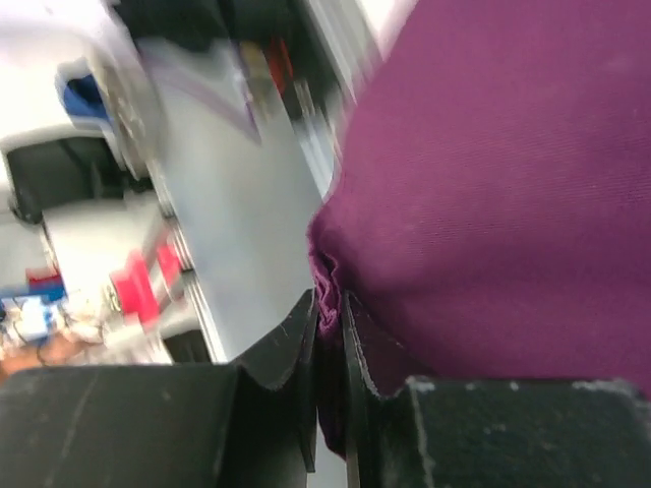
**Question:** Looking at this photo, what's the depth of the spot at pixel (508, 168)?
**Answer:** 15.3 cm

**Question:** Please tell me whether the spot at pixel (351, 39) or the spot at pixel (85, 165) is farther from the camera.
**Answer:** the spot at pixel (85, 165)

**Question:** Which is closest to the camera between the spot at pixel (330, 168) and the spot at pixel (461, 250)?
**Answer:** the spot at pixel (461, 250)

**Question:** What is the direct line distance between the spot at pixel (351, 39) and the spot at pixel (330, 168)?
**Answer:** 10.1 cm

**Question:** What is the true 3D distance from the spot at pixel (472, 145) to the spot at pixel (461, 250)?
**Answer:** 4.2 cm

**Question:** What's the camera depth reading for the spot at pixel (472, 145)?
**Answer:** 15.8 cm

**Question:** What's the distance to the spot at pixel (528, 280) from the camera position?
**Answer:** 15.6 cm

